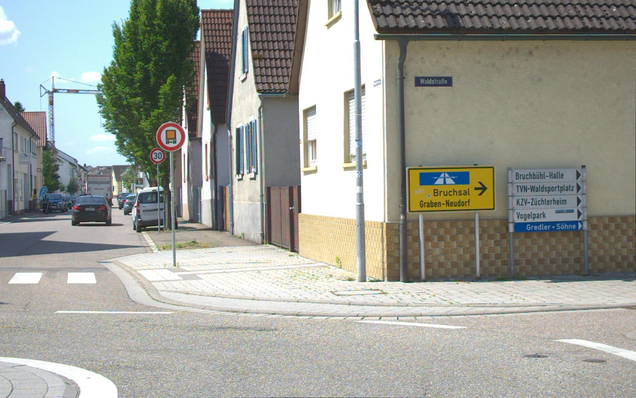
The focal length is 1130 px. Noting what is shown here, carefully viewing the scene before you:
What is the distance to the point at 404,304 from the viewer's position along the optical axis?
1474 centimetres

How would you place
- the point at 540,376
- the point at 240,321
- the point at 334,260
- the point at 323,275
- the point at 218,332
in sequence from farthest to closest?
the point at 334,260, the point at 323,275, the point at 240,321, the point at 218,332, the point at 540,376

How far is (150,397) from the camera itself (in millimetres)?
7957

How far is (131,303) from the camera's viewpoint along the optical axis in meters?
16.0

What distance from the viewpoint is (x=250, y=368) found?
9.35 m

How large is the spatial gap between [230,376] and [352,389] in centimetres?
117

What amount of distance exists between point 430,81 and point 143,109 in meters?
29.3

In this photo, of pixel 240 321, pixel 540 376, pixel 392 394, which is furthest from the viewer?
pixel 240 321

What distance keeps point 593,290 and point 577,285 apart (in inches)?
23.1

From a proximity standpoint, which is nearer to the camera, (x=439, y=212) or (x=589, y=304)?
(x=589, y=304)

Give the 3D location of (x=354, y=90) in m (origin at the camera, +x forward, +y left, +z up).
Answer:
(20.31, -0.69, 1.85)

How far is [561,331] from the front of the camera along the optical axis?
38.5ft

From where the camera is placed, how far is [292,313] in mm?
14392

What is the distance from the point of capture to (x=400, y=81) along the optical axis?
57.2 feet

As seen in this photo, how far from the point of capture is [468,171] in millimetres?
17320

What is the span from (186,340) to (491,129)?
7671 mm

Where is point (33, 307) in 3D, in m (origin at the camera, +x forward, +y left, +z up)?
(15.32, 3.81, -1.51)

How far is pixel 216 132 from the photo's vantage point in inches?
1914

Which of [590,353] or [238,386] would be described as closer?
[238,386]

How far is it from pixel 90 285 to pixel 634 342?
36.3ft

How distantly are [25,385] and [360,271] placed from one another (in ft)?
39.4

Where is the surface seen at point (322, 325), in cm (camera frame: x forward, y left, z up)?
(1291, -7, -148)

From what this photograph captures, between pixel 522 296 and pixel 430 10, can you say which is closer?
pixel 522 296
